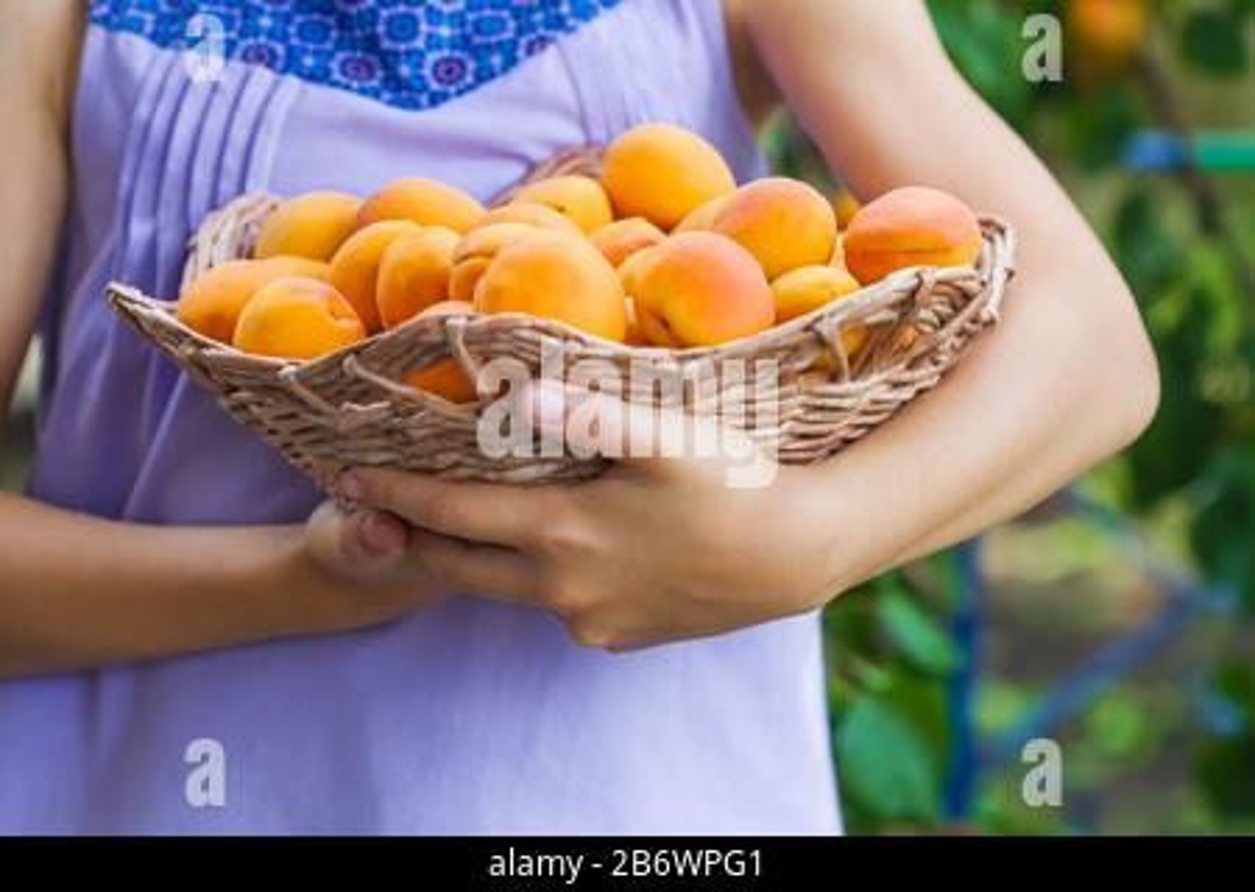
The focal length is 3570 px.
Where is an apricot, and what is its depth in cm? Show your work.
Location: (556, 285)
Endpoints: (489, 268), (623, 302)
Size in the image = √((623 − 489)² + (302 − 268)²) = 138 px
Actual size ≈ 4.4 cm
Depth = focal length × actual size / size in the image = 3570 × 4.4 / 138 = 113.8 cm
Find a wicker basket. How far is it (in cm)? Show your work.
Location: (709, 377)
Endpoints: (165, 352), (994, 319)
Size in the image = √((994 − 165)² + (352 − 319)²) = 830 px
Actual size ≈ 26.7 cm
Depth = focal length × actual size / size in the image = 3570 × 26.7 / 830 = 114.8 cm
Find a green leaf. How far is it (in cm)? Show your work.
Location: (885, 765)
Endpoints: (852, 706), (918, 818)
Size in the image = √((918 − 852)² + (818 − 706)²) = 130 px
Actual size ≈ 6.7 cm
Depth = focal length × actual size / size in the image = 3570 × 6.7 / 130 = 184.0 cm
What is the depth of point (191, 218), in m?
1.307
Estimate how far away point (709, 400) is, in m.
1.121
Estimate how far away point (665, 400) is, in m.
1.123
